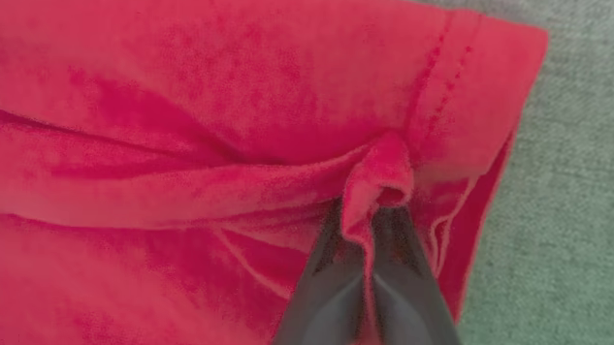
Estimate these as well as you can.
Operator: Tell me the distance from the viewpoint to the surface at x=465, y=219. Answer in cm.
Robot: About 10cm.
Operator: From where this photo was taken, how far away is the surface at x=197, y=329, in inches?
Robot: About 5in.
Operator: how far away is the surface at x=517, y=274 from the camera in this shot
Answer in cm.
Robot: About 10cm.
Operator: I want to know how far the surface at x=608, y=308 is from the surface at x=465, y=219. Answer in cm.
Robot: About 3cm.
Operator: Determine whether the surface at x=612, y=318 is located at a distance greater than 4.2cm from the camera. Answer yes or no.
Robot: Yes.
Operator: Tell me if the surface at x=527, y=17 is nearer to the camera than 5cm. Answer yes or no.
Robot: No.
